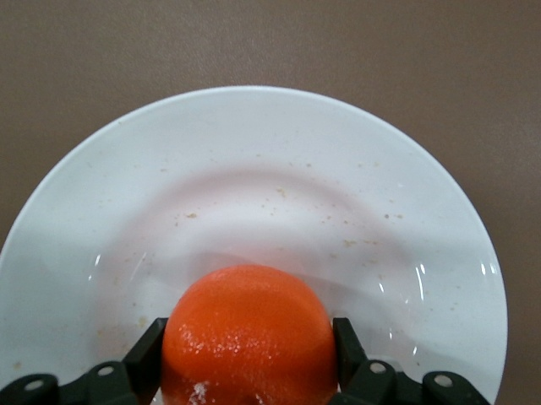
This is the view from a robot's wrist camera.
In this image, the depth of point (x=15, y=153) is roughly sixteen centimetres.
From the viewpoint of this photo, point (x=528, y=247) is seventeen centimetres away.
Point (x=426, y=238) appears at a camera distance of fourteen centimetres.
